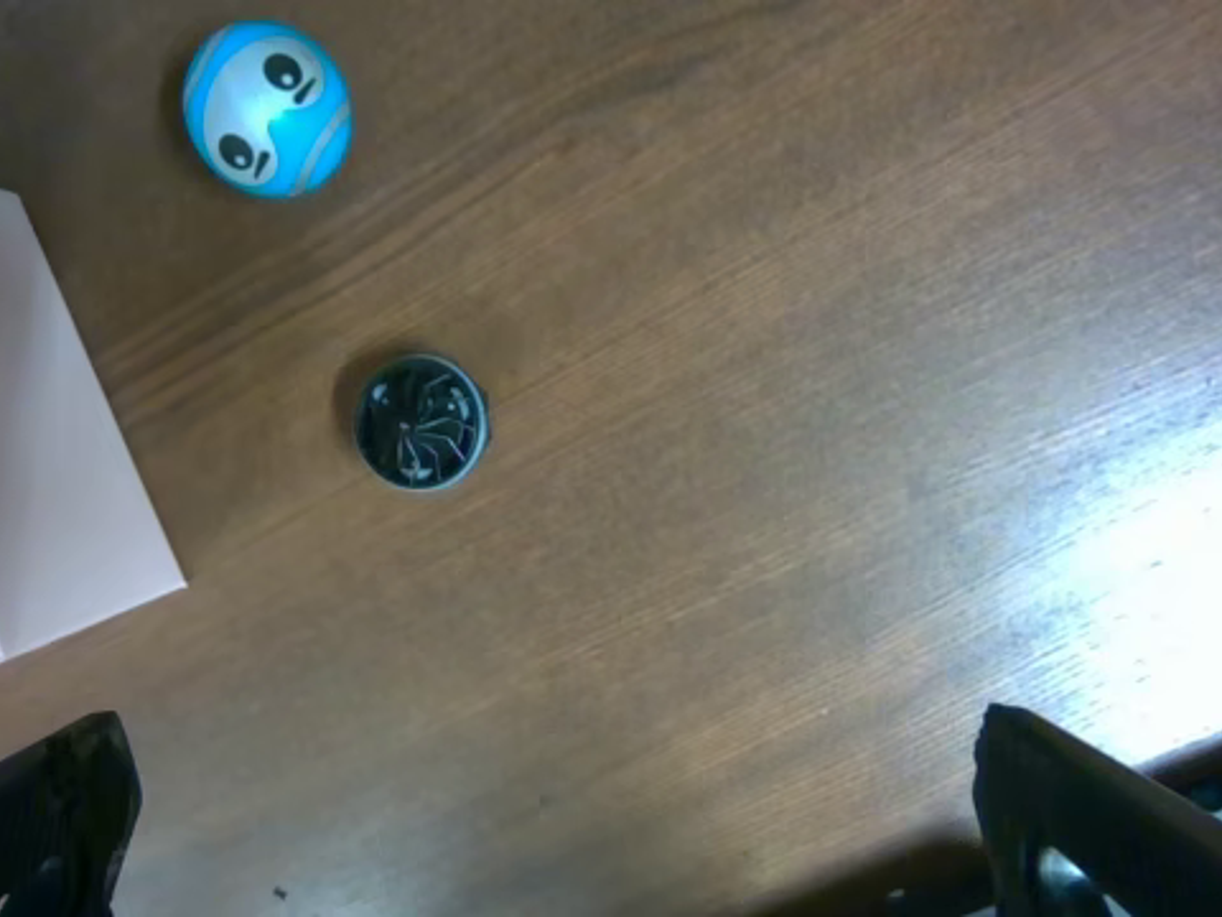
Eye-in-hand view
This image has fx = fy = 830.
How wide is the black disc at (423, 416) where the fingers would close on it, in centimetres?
Around 5.1 centimetres across.

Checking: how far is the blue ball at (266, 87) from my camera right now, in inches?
It's roughly 11.0 inches from the lens.

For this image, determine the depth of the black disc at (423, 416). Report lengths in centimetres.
31.6 centimetres or so.

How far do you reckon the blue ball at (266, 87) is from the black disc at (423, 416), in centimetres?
Roughly 12.6 centimetres.

